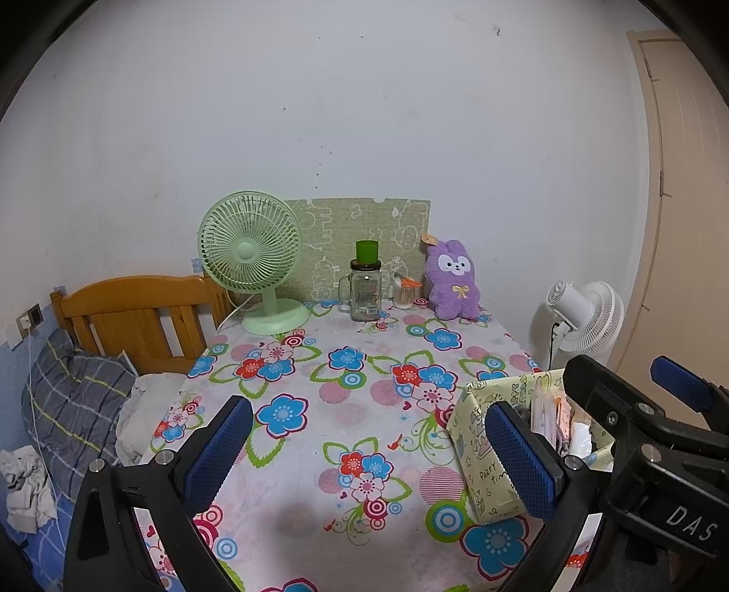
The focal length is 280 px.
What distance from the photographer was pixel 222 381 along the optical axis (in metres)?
0.459

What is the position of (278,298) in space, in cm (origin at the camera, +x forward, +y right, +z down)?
(74.0, -24.5, -5.3)

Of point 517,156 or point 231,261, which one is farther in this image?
point 517,156

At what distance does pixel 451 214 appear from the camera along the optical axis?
714 mm

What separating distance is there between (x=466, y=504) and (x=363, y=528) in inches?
4.81

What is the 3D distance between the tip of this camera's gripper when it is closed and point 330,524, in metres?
0.227

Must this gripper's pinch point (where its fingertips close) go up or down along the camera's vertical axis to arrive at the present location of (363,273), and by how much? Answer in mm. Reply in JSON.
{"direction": "up", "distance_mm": 134}

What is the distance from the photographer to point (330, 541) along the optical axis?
0.742ft

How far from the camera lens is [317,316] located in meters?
0.698

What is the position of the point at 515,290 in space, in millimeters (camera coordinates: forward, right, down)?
(838, 492, -91)

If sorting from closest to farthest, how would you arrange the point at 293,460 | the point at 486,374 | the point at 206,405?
the point at 293,460 → the point at 206,405 → the point at 486,374

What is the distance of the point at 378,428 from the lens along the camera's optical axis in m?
0.380

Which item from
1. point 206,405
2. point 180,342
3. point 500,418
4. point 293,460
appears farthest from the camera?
point 180,342

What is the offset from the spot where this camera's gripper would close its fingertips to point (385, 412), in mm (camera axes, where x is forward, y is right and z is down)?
(280, 27, 108)

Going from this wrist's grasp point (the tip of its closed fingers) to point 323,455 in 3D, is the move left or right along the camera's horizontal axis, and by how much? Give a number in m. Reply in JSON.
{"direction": "left", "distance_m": 0.058}

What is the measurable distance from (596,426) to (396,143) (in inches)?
28.74

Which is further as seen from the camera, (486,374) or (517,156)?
(517,156)

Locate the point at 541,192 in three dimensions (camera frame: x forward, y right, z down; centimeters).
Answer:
(69.5, 54.7, -39.6)

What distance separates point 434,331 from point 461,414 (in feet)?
1.081

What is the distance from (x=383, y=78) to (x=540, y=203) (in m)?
0.596

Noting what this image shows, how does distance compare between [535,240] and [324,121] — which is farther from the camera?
[535,240]

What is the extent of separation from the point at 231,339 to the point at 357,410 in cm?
35.8

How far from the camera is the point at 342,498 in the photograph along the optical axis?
0.911 ft

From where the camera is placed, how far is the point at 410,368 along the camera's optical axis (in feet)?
1.670

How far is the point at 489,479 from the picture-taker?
227mm

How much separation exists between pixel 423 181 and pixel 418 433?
1.997 ft

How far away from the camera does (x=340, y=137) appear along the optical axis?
1.961ft
